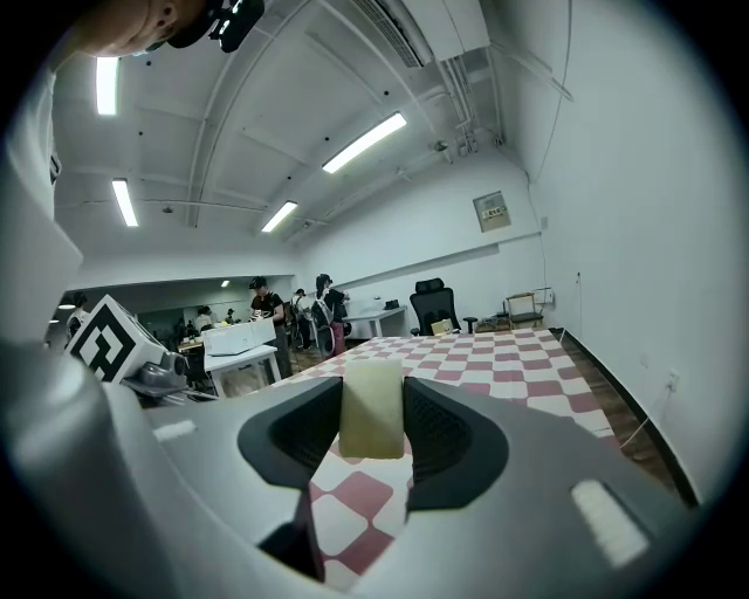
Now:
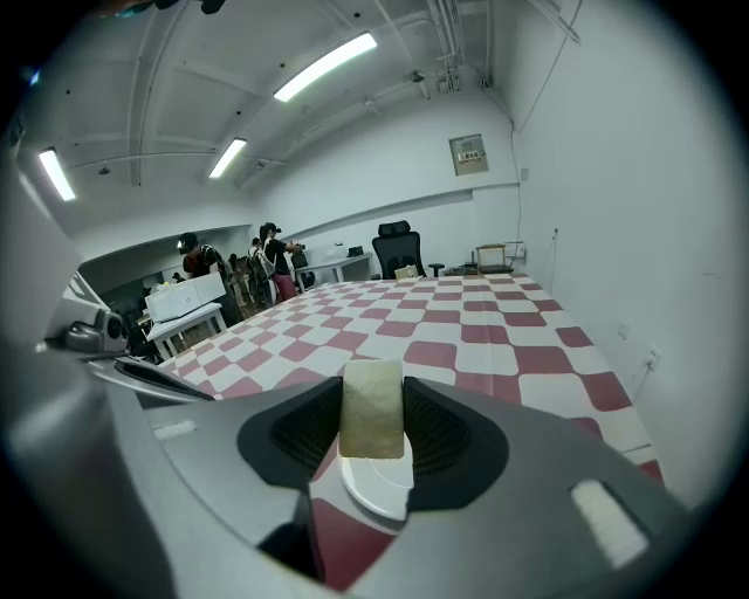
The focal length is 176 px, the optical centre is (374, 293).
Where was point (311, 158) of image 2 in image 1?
[351, 220]
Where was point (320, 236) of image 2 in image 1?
[358, 289]
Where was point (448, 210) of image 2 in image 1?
[477, 264]
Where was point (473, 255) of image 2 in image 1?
[504, 305]
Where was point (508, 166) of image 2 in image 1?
[528, 218]
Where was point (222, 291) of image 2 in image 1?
[273, 336]
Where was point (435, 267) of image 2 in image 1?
[469, 320]
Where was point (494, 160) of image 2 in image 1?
[515, 214]
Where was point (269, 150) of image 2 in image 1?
[315, 212]
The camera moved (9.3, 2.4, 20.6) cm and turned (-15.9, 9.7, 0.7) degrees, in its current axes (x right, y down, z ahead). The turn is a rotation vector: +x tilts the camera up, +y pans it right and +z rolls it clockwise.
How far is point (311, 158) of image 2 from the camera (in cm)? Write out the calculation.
Same point in image 1: (351, 220)
Lens distortion: too large to triangulate
Estimated depth ~ 279.6 cm
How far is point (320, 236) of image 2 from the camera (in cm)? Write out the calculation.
Same point in image 1: (358, 289)
Lens distortion: small
Corrected for the turn = (358, 289) rotated by (15.9, -9.7, -0.7) degrees = (325, 238)
Parallax in x = 325 - 320 = 5 px, too small to triangulate
Estimated depth ~ 348.0 cm
